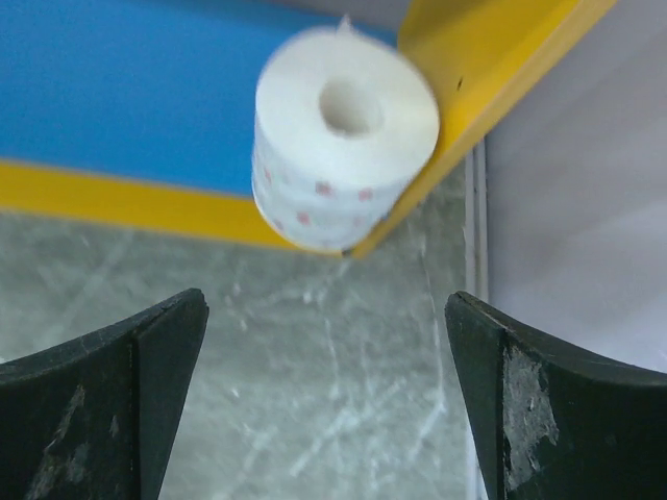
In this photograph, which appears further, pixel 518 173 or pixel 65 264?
pixel 518 173

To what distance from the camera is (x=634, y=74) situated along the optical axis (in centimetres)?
36.8

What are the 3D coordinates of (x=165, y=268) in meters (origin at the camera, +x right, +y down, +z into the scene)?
(-0.188, 0.023, 0.436)

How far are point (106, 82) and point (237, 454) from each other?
0.355 meters

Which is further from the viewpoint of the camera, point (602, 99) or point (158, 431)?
point (602, 99)

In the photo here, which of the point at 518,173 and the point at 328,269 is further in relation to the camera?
the point at 518,173

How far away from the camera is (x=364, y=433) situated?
1.416 feet

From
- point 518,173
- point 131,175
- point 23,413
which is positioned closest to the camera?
point 23,413

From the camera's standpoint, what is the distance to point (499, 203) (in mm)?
559

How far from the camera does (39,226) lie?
42.1cm

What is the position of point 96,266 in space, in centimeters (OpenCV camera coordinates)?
(-25.5, 2.0, 42.2)

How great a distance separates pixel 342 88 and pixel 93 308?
0.340 metres

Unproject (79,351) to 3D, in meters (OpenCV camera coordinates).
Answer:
(-0.054, 0.022, 0.084)

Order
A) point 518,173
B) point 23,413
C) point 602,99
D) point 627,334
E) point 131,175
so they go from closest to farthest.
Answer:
point 23,413, point 131,175, point 627,334, point 602,99, point 518,173

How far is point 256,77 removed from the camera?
358 millimetres

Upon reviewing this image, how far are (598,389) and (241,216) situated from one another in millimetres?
431

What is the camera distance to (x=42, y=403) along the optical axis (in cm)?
6.4

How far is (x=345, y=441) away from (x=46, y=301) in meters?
0.333

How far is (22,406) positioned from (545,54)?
0.208 metres

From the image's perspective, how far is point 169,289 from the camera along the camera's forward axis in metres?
0.431

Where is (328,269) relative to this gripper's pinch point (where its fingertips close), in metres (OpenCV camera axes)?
(-0.011, 0.009, 0.326)

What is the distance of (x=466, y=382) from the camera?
0.130m

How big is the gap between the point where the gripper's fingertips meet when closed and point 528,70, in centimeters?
13.6

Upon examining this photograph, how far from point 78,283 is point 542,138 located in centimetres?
54.2

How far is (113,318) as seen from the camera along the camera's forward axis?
1.351 ft

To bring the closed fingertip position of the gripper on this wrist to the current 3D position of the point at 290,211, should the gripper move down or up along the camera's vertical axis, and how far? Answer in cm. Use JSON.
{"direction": "up", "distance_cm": 4.0}

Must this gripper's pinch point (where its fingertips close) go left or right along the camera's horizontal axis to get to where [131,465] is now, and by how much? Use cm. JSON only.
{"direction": "left", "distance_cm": 4.5}
